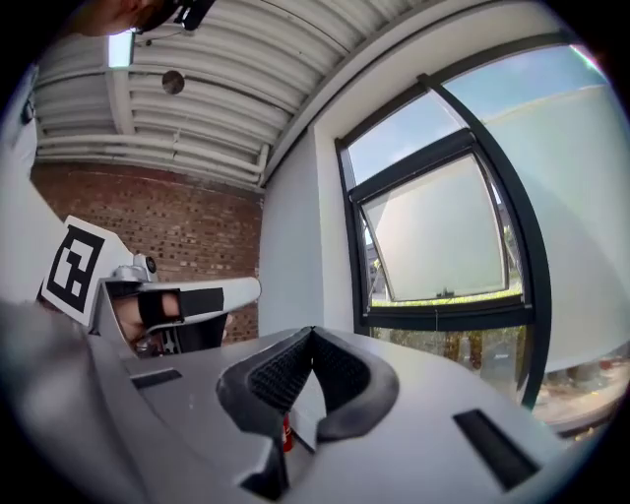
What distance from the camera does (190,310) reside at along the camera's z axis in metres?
0.089

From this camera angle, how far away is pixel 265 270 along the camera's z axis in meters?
1.478

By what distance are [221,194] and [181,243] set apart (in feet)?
2.442

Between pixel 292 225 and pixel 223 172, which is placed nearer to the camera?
pixel 292 225

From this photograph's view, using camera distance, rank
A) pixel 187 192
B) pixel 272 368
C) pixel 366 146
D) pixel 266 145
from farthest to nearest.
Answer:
pixel 266 145 > pixel 187 192 > pixel 366 146 > pixel 272 368

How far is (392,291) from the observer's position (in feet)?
3.460

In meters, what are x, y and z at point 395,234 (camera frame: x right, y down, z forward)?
(0.567, -0.132, 0.968)

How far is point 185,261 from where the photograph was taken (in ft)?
3.935

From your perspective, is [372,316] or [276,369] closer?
[276,369]

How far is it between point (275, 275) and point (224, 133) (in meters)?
1.678

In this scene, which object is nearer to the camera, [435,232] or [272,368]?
[272,368]

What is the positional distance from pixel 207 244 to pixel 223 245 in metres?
0.178

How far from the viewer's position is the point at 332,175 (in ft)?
3.444

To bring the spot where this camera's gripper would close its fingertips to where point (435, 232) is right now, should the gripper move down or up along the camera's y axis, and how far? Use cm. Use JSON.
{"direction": "up", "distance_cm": 18.2}

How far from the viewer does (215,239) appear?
4.682ft

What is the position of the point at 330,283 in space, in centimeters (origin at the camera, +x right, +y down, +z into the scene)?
(8.5, 16.0, 79.1)

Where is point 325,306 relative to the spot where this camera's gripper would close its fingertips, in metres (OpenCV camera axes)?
(0.062, 0.218, 0.625)

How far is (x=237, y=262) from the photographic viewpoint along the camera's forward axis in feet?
5.020

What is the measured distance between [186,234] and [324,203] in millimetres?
1429

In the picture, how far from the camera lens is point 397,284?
1.035 m

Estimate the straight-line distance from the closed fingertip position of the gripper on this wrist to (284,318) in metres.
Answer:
1.039

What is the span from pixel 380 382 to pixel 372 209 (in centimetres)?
113.6

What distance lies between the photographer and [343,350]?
2.94 inches

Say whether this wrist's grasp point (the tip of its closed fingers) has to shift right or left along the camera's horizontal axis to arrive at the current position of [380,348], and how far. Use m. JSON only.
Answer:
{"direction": "right", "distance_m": 0.044}

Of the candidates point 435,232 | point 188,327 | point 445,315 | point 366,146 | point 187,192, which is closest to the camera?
point 188,327

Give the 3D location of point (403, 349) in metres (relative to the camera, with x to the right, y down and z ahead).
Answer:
(0.050, 0.054, 0.068)

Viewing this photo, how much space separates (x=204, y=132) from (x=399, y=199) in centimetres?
202.6
